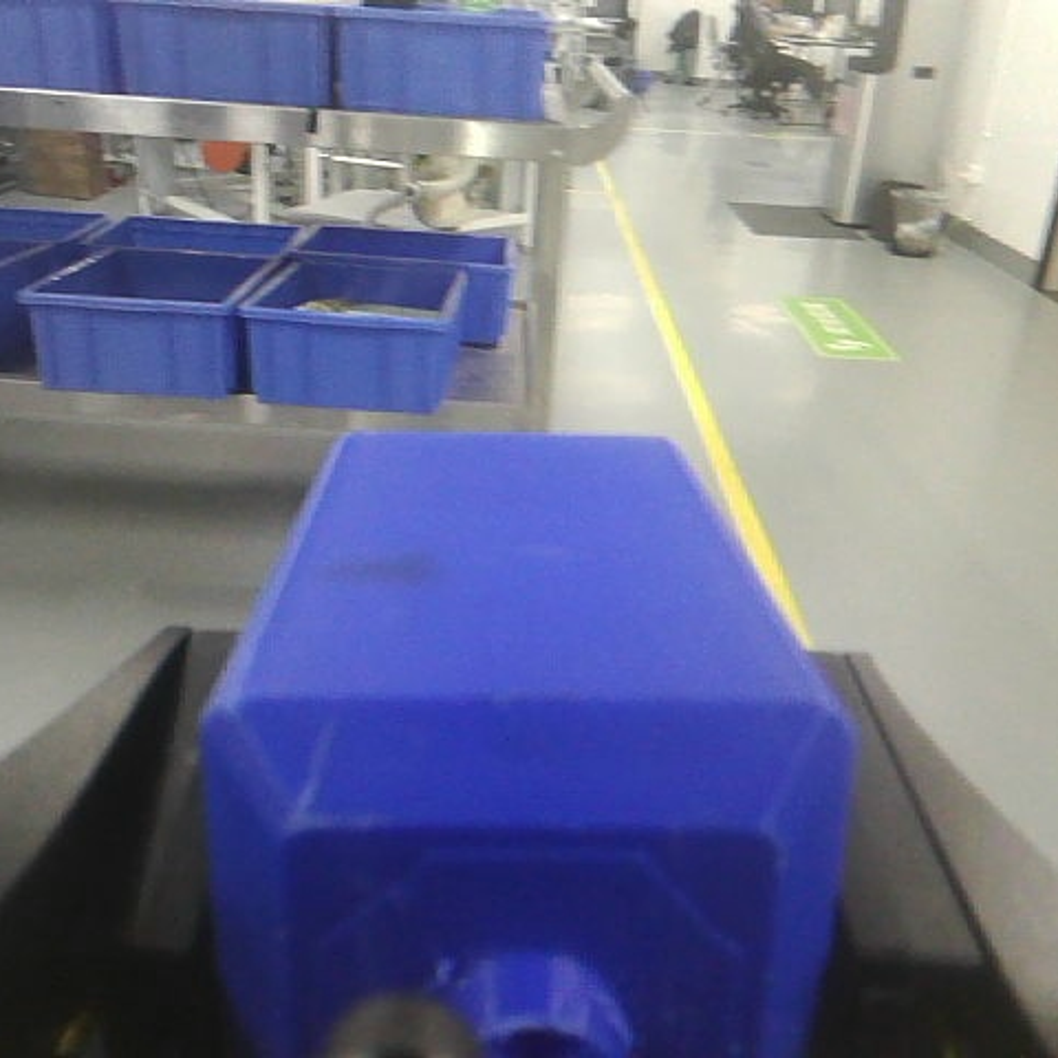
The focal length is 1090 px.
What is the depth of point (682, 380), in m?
3.094
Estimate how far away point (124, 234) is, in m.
2.260
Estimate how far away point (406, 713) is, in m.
0.074
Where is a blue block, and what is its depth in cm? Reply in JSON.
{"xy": [510, 574], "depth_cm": 9.3}
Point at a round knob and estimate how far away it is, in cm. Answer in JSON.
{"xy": [521, 1003], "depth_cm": 6.8}
